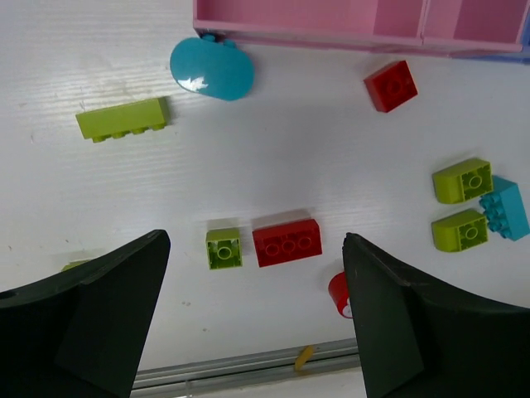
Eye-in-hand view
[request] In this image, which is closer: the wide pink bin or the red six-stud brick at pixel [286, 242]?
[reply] the wide pink bin
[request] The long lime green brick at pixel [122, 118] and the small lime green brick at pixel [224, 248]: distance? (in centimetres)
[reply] 14.5 centimetres
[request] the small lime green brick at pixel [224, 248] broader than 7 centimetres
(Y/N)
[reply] N
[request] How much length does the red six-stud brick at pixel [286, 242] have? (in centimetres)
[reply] 6.4 centimetres
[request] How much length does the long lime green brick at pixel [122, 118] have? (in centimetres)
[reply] 7.1 centimetres
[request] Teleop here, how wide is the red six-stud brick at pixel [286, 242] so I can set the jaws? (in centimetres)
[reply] 3.7 centimetres
